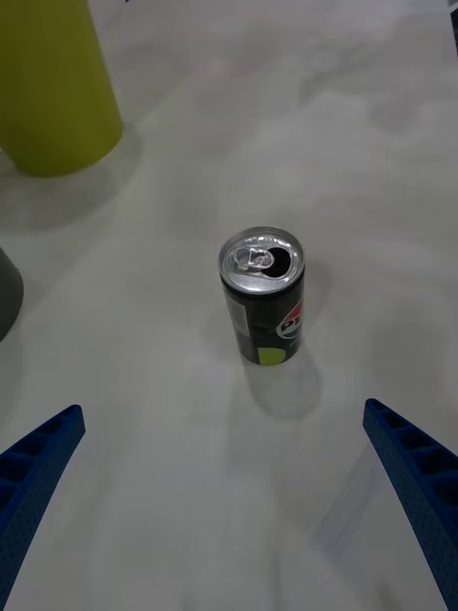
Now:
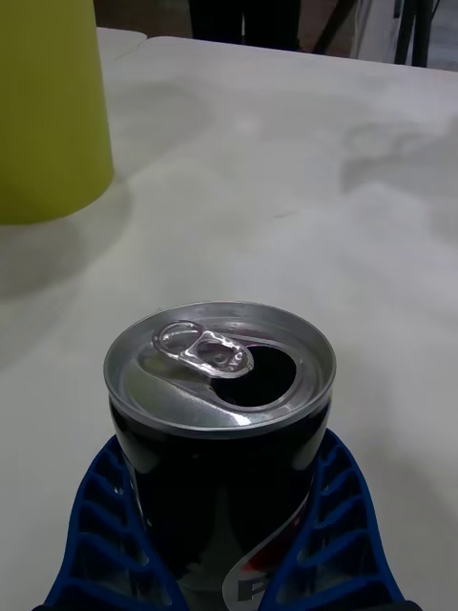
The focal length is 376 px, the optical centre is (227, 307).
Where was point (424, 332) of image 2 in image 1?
[355, 194]
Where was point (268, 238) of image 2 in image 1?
[243, 150]
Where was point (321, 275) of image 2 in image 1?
[282, 169]
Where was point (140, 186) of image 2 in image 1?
[144, 131]
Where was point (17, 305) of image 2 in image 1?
[79, 224]
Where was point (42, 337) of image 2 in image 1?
[100, 240]
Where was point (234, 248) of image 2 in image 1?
[219, 162]
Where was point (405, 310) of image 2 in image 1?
[342, 182]
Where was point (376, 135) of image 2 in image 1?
[330, 49]
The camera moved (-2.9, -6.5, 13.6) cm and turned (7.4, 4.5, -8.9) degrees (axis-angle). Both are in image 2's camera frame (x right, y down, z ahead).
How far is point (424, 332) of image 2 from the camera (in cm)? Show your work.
Same point in image 1: (355, 194)
Lens distortion: small
Without the rotation = (355, 194) rotated by (-7.4, -4.5, 8.9) degrees = (331, 265)
Parallax in x = 331 - 424 = -93 px
Pixels from centre = 331 - 227 = 104 px
Depth = (focal length * move right - pixels from centre * move ahead) / parallax = (376 * (-2.9) - 104 * 13.6) / (-93) = (-1090.4 - 1414.4) / (-93) = -2504.8 / (-93) = 26.9 cm
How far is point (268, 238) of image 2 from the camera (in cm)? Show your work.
Same point in image 1: (243, 150)
Lens distortion: small
Without the rotation = (243, 150) rotated by (-7.4, -4.5, 8.9) degrees = (233, 206)
Parallax in x = 233 - 268 = -35 px
Pixels from centre = 233 - 227 = 6 px
Depth = (focal length * move right - pixels from centre * move ahead) / parallax = (376 * (-2.9) - 6 * 13.6) / (-35) = (-1090.4 - 81.6) / (-35) = -1172 / (-35) = 33.5 cm
